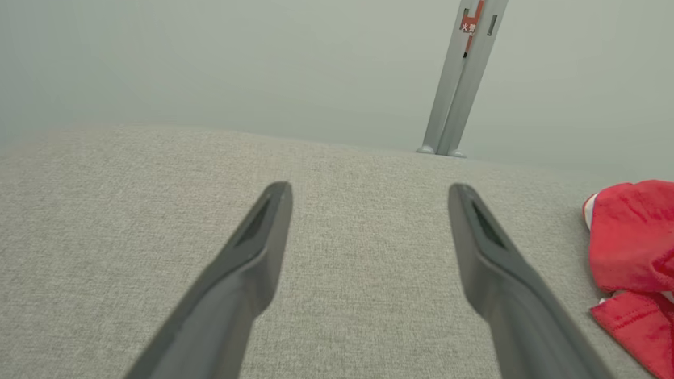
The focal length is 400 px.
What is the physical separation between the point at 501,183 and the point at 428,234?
15.0cm

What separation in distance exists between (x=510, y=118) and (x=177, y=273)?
677 millimetres

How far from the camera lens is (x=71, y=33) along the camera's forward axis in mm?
651

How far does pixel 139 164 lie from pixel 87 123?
0.468 feet

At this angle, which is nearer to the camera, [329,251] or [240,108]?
[329,251]

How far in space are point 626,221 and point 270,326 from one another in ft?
0.919

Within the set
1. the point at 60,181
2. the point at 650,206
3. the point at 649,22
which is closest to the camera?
the point at 650,206

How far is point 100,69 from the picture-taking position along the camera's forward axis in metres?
0.684

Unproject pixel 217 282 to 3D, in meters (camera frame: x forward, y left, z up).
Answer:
(0.074, 0.022, -0.017)

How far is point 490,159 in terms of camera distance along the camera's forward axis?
782 millimetres

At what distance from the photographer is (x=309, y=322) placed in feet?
0.758

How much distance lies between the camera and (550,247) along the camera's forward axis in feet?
1.035

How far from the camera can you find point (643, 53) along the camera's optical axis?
2.174 feet

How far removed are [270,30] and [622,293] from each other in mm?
600

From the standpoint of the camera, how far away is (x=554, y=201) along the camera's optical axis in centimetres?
38.5

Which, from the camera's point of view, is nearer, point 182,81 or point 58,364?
point 58,364

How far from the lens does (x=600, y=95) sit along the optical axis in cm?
70.7

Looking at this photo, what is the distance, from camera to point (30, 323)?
0.700 ft

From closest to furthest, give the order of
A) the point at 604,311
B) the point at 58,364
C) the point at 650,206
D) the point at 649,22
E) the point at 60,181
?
the point at 58,364 → the point at 604,311 → the point at 650,206 → the point at 60,181 → the point at 649,22

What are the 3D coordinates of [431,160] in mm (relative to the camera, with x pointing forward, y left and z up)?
(436, -107, 32)

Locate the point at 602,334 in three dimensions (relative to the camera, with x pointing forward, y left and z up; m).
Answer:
(0.245, -0.173, -0.095)

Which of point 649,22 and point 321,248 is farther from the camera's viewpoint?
point 649,22

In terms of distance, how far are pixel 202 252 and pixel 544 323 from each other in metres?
0.236
